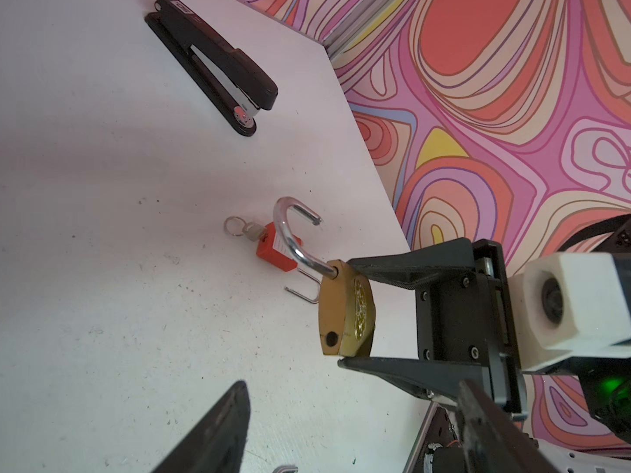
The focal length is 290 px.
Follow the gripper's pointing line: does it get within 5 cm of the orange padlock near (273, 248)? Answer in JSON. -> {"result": false}
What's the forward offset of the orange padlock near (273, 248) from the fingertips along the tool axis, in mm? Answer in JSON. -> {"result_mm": 227}
